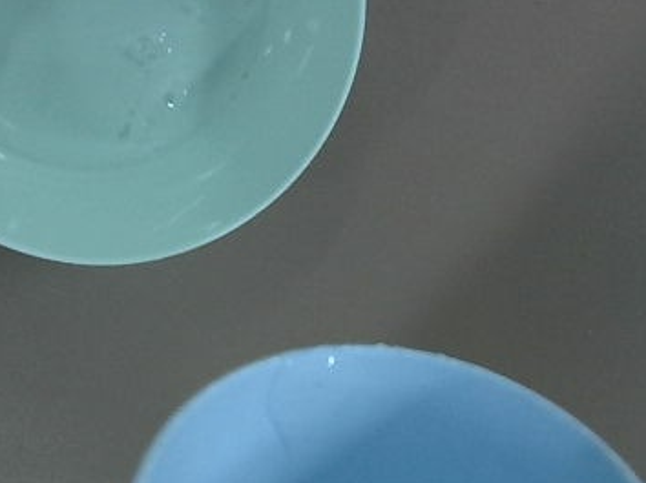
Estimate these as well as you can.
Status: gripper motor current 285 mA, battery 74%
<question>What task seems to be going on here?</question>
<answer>It may be a dish-handling task, such as picking up or stacking tableware, though no action is visible in the photo.</answer>
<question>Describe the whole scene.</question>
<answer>Two pieces of round tableware, both cut off by the photo's edges, are seen over a plain grey-brown surface. A pale green dish is in the upper left, and a light blue bowl-like vessel is at the bottom. Soft shadows fall across the surface and inside the blue vessel.</answer>
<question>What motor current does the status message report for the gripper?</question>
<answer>The status message reports a gripper motor current of 285 mA.</answer>
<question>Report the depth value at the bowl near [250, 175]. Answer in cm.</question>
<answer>23.4 centimeters from the camera.</answer>
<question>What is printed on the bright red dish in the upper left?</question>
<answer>The dish in the upper left is pale green rather than red, and no printing is visible on it.</answer>
